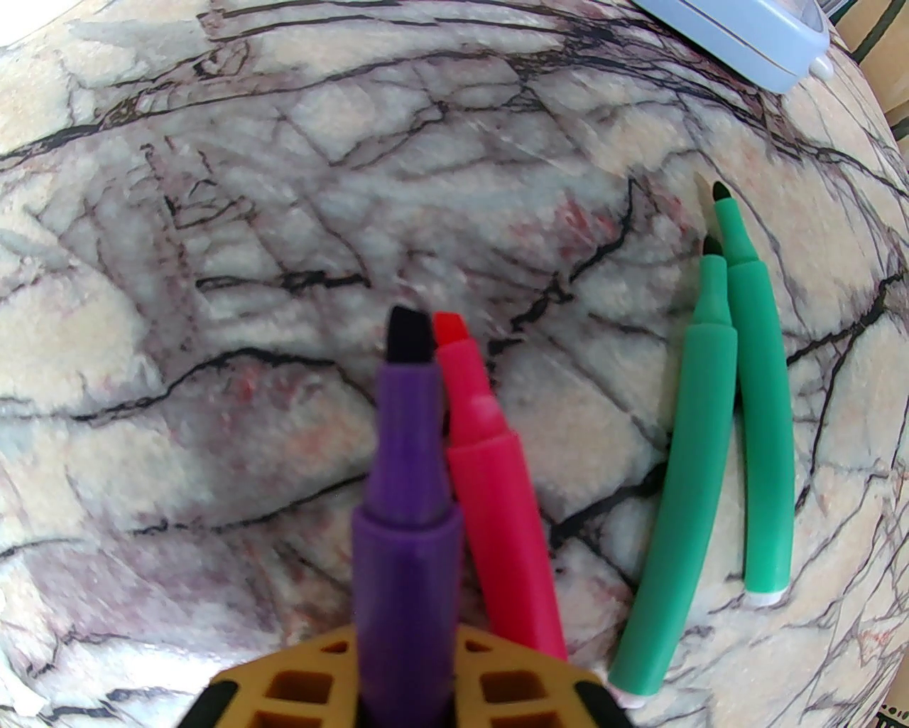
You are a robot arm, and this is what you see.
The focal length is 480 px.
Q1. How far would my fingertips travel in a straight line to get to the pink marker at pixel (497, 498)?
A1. 1.1 inches

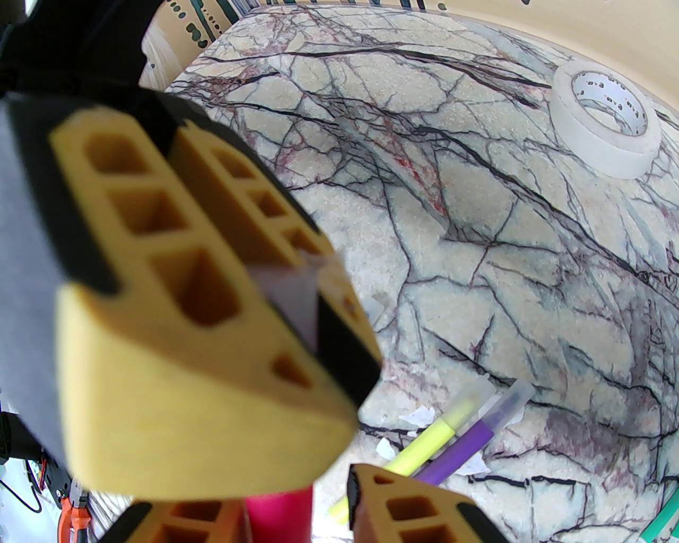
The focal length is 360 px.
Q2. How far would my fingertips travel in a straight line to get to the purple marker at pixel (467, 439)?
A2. 5.3 inches

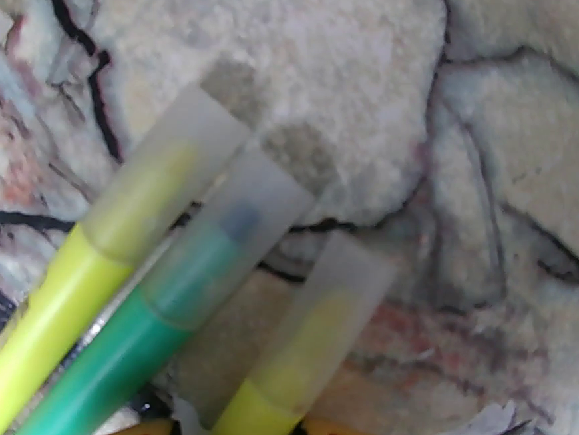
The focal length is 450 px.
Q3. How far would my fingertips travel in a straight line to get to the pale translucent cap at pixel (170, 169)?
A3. 2.1 inches

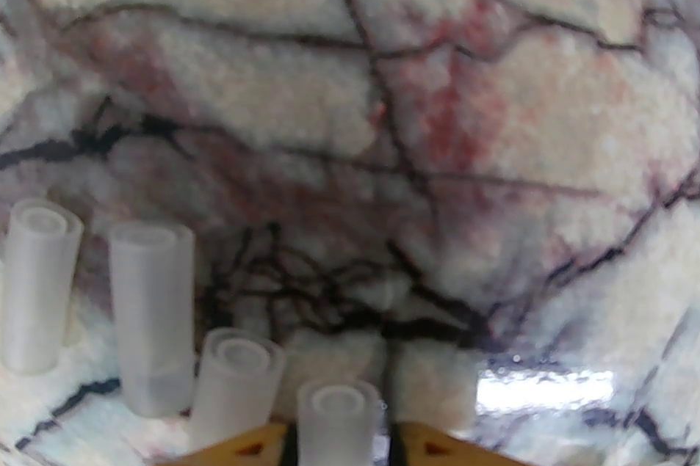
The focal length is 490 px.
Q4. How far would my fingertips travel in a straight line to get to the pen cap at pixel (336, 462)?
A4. 0.4 inches

